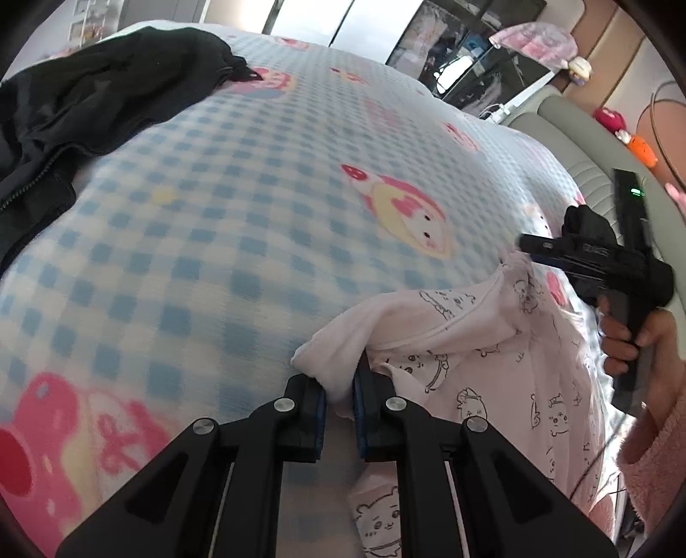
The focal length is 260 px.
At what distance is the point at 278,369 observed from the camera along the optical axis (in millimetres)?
111

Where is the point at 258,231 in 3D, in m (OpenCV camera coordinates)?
(-0.048, -0.033, 0.158)

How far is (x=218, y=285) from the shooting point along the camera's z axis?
120 millimetres

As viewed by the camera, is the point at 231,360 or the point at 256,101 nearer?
the point at 231,360

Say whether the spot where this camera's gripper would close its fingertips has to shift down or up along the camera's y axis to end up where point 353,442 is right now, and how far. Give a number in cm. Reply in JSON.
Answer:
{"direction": "down", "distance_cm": 3.7}

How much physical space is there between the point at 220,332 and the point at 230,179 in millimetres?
128

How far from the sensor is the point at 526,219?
46.1 cm

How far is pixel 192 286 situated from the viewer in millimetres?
114

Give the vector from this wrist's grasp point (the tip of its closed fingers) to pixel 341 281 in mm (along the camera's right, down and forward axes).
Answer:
(3, -37, 31)

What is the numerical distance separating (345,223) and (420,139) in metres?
0.35

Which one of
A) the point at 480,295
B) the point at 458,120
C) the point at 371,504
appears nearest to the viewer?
the point at 371,504

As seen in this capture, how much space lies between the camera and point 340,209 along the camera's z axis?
208 millimetres

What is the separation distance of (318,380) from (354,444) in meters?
0.04

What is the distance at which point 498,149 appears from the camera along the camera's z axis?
2.190 feet

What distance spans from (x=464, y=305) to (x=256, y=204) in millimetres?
159

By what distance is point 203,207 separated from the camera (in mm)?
153

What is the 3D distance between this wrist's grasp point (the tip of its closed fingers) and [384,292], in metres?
0.06

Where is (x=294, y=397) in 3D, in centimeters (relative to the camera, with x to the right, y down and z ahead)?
(-1.4, 3.9, 8.5)

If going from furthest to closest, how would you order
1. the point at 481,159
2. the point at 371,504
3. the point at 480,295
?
the point at 481,159, the point at 480,295, the point at 371,504

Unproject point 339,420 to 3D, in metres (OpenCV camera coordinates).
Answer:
(0.002, 0.062, 0.109)

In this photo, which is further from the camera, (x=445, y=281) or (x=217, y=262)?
(x=445, y=281)

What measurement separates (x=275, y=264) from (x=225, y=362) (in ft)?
0.21

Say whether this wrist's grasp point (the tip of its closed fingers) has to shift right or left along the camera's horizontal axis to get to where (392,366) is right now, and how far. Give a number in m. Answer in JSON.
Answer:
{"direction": "right", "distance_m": 0.027}

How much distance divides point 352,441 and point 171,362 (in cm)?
8.7

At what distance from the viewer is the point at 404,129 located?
42.0 cm

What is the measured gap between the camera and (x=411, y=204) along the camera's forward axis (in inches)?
10.32

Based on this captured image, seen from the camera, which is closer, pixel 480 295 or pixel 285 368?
pixel 285 368
